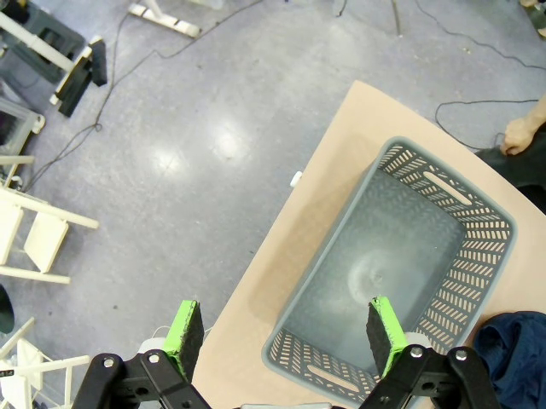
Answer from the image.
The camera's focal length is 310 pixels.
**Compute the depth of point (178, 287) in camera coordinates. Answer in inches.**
51.5 in

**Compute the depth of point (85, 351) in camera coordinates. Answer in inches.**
51.8 in

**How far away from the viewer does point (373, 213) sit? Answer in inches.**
17.3 in

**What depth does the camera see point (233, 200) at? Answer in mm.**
1313 mm

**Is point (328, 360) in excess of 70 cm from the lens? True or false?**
false

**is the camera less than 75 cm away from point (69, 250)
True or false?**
false

